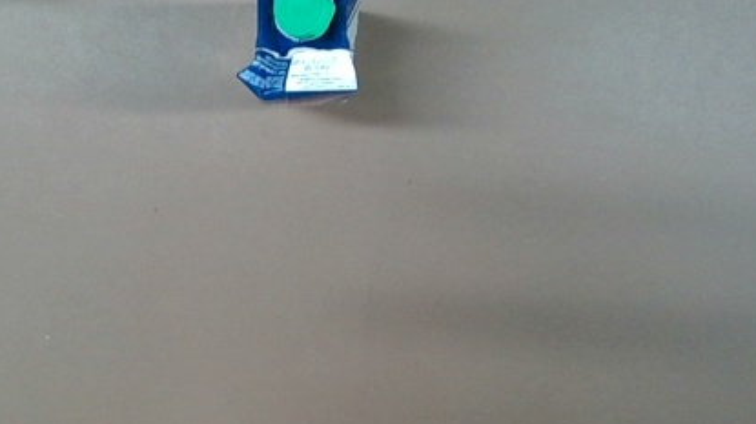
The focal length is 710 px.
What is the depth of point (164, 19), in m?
0.57
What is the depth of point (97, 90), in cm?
58.1
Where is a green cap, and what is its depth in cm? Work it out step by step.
Position in the image: (305, 4)
Endpoints: (274, 9), (334, 9)
Apparent span = 334 - 274 = 60 px
Actual span ~ 3.2 cm
Distance from the camera = focal length * actual span / apparent span = 710 * 3.2 / 60 = 37.9 cm
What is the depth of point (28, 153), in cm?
59.5
